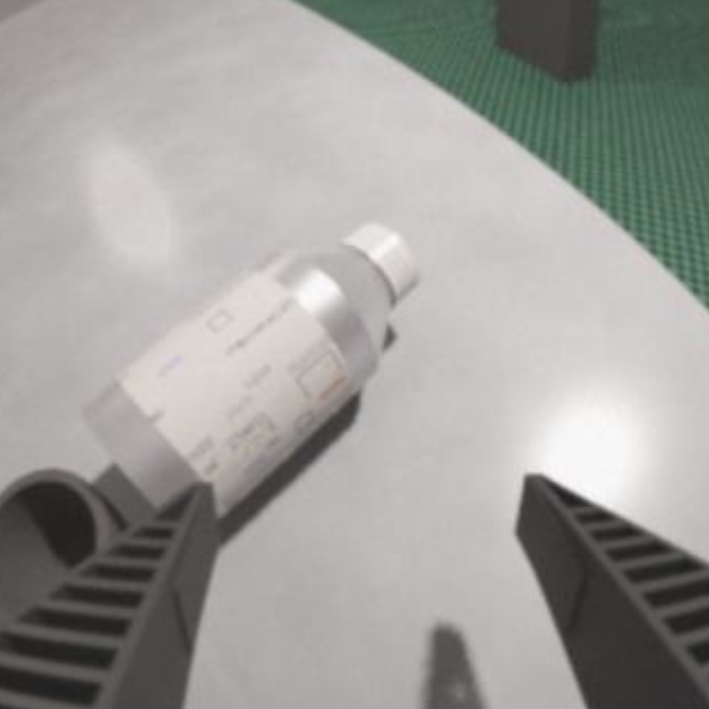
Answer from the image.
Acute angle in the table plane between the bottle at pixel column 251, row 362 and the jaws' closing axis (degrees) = 43°
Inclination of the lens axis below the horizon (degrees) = 54°
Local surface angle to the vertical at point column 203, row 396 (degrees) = 62°
